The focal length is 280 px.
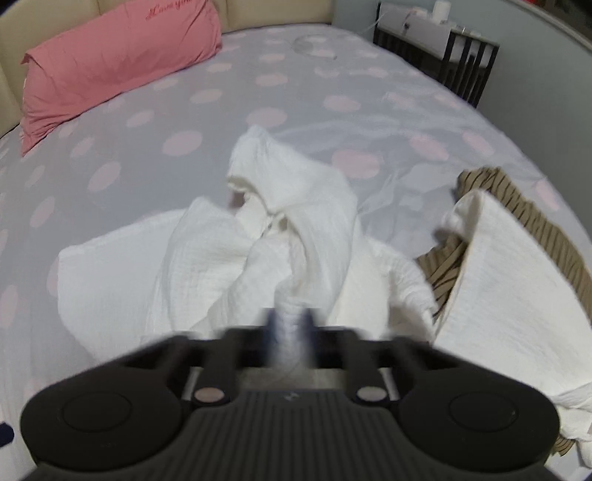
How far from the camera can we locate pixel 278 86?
0.495m

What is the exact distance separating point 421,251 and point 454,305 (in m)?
0.093

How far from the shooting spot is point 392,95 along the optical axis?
488 millimetres

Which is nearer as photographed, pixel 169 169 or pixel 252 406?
pixel 252 406

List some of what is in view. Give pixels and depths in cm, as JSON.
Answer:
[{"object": "brown striped garment", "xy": [526, 207], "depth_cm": 26.4}, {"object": "white garment", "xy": [207, 267], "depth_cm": 24.7}, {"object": "dark bedside stand", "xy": [463, 51], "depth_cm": 74.3}]

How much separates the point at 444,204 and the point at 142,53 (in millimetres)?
822

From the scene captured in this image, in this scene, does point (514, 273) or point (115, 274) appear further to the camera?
point (115, 274)

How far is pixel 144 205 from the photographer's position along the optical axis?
32.6 centimetres

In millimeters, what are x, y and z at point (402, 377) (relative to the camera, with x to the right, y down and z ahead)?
(29, 34, 65)

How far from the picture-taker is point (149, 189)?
343 mm

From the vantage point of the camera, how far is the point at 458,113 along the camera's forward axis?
0.474m

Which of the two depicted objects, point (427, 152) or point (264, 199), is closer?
point (264, 199)

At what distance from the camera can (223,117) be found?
43.3cm

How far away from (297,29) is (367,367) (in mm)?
1125

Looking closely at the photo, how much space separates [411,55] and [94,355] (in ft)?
4.785

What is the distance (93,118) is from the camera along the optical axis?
495mm

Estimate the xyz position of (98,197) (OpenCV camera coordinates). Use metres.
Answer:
(-0.296, -0.081, 0.341)

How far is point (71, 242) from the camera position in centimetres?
29.7
